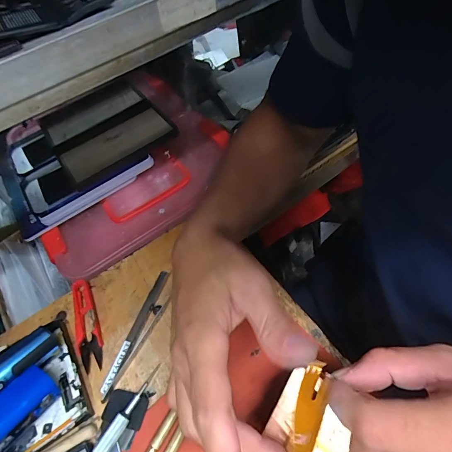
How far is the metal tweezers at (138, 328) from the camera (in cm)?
32.7
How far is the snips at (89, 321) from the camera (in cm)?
33.9
